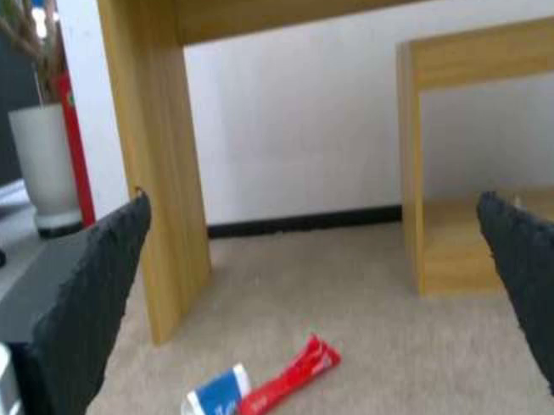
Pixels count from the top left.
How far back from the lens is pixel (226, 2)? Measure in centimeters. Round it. In this image, the depth of pixel (226, 2) is roughly 115 cm.
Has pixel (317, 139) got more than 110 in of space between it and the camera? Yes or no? No.
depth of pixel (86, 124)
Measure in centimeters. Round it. Pixel (86, 124) is at a depth of 158 cm.
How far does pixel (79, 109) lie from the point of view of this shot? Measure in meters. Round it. Relative to the camera, pixel (79, 109) sits at a depth of 1.58 m.
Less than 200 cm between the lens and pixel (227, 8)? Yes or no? Yes.
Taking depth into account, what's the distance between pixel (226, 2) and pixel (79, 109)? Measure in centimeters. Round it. The segment joining pixel (226, 2) and pixel (79, 109) has a length of 77 cm.
